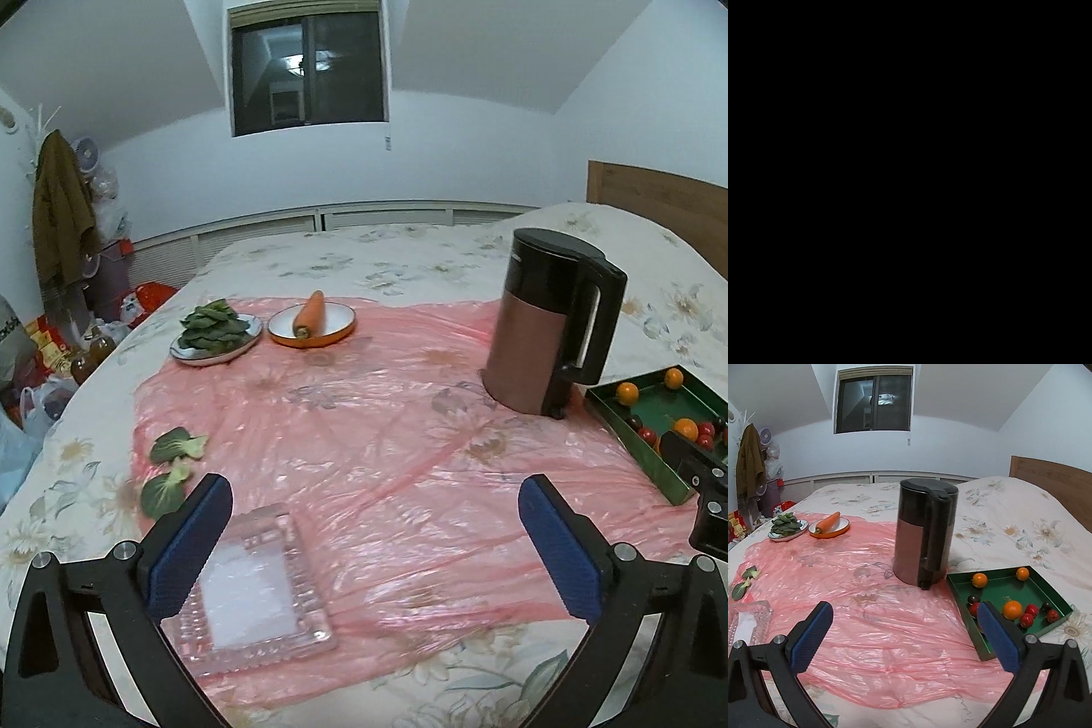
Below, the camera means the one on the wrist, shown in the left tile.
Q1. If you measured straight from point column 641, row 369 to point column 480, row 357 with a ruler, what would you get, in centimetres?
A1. 33.0 cm

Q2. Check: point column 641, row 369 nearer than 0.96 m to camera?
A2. Yes

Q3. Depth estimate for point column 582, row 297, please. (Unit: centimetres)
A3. 34.1 cm

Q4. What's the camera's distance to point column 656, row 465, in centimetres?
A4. 28.5 cm

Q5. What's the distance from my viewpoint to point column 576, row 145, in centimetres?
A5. 153.8 cm

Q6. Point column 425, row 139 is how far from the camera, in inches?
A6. 68.6 in

